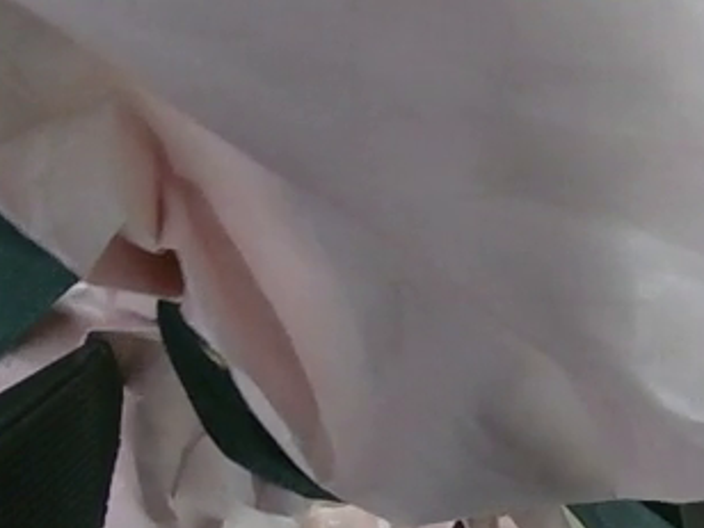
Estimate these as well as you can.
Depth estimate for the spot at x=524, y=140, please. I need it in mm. 82 mm
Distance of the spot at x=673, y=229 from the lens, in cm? 8.2 cm
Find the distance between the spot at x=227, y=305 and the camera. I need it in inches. 4.3 in
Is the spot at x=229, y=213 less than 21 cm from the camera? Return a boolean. true
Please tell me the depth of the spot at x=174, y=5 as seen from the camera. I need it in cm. 8.7 cm
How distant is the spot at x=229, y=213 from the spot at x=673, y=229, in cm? 4.5 cm
